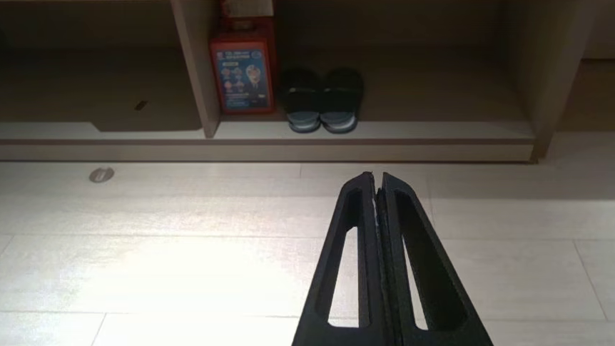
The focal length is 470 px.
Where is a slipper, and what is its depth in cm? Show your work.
Location: (344, 79)
Edge pixels: (323, 98), (360, 102)
Span in the image = √((360 - 323)² + (102 - 98)²) = 37 px
Physical span ≈ 9.4 cm
Depth = focal length · physical span / span in the image = 470 · 9.4 / 37 = 119.4 cm
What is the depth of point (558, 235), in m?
0.99
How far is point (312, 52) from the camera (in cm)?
144.0
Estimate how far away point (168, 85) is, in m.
1.31
